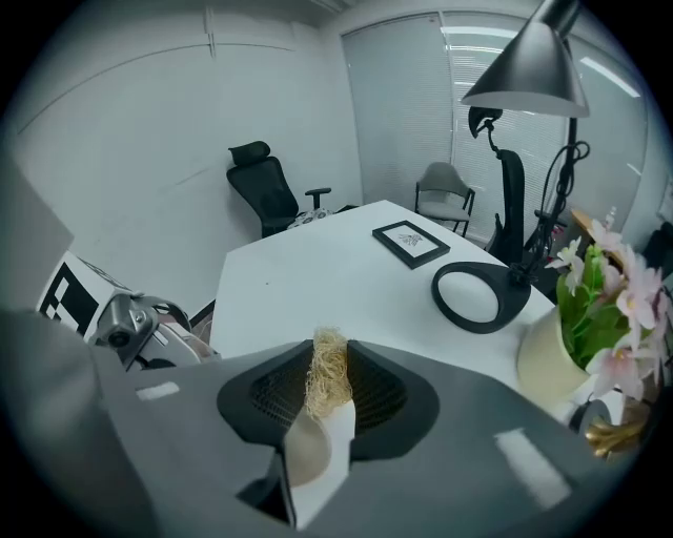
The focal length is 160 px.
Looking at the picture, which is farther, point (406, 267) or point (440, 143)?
point (440, 143)

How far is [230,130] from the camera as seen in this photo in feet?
2.947

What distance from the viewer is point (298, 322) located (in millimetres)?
239

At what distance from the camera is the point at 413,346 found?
184 mm

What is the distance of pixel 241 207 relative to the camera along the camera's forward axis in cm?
119.8

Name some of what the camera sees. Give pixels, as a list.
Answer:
- windows (531, 135)

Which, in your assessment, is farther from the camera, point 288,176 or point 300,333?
point 288,176

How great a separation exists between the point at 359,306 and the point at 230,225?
137.8 centimetres

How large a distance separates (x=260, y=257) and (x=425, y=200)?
66.08 inches

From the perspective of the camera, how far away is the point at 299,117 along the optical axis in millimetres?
1163

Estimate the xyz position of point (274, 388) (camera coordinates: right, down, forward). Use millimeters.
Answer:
(-28, 60, 62)

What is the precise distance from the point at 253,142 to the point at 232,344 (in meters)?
1.398

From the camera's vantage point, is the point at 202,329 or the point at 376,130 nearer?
the point at 202,329

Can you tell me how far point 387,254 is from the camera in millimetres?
331

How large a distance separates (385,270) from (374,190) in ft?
6.115

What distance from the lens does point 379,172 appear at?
1.706m

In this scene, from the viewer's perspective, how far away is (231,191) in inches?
43.39

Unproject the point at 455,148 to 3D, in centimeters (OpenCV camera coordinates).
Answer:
(114.8, -108.8, 108.7)
